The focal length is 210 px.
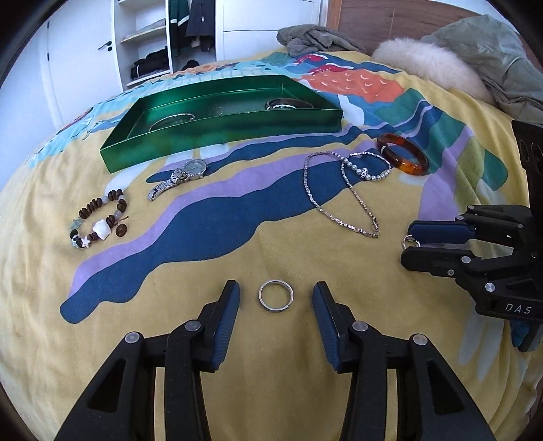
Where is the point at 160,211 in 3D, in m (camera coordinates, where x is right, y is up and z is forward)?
(-0.092, 0.016, 0.148)

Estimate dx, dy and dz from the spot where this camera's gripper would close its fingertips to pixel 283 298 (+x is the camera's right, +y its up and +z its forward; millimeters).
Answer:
(4, -4, -14)

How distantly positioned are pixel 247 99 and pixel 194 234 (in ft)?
0.962

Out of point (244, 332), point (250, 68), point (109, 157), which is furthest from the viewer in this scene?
point (250, 68)

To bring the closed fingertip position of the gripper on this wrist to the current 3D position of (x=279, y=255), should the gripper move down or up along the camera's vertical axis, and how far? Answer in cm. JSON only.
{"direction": "up", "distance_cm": 1.9}

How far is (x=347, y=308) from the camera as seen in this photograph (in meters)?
0.090

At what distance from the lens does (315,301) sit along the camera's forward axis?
110 mm

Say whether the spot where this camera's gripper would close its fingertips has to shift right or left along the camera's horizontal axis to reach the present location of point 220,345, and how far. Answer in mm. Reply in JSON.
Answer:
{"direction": "left", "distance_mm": 22}

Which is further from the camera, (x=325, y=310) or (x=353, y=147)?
(x=353, y=147)

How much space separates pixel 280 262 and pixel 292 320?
3.8 centimetres

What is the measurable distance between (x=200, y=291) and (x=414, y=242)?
0.162 m

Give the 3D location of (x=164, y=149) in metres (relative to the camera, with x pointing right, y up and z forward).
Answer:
(-0.123, 0.090, 0.195)

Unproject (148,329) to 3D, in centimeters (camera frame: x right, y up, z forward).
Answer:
(-7.5, -5.8, 9.7)

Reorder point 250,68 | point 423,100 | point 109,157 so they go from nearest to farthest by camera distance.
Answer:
point 109,157, point 423,100, point 250,68

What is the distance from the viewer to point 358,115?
0.263 metres

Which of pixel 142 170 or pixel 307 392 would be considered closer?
pixel 307 392

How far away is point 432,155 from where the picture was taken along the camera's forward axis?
0.219m

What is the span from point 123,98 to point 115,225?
646 mm

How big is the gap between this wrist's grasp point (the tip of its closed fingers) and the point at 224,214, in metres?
0.063

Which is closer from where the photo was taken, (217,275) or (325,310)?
(325,310)

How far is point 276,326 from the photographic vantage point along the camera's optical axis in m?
0.107

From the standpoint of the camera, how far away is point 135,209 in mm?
150

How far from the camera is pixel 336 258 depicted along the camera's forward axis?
0.438 ft

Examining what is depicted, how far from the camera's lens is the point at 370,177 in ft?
0.611

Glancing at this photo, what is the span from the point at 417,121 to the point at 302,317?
0.345 meters

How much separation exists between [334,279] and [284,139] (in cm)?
16.7

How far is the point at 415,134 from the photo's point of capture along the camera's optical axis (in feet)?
0.816
